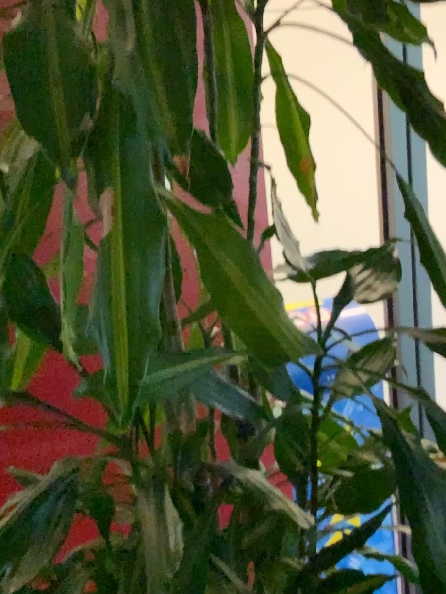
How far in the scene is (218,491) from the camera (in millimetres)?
940

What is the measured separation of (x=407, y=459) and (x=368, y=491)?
22 cm

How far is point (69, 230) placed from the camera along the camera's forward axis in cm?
77

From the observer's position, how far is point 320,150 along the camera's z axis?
12.7ft

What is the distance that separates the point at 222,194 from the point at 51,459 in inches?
25.3

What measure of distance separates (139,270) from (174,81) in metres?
0.14

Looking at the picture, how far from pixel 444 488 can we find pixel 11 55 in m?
0.54

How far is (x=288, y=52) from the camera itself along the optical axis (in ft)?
11.7

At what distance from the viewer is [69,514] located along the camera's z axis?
2.59 feet

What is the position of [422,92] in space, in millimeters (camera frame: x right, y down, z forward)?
(261, -268, 1030)

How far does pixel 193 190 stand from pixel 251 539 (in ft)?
1.48

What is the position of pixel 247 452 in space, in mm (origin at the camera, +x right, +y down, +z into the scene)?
(34, 214, 1066)

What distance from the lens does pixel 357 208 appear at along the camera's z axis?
398 centimetres

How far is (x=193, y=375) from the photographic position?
2.71 ft

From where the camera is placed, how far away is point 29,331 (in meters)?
1.05

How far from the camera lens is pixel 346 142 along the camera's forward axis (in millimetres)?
3874

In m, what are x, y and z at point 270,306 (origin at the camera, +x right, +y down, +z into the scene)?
(0.04, 0.01, 0.68)

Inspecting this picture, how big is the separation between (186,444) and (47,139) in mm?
426
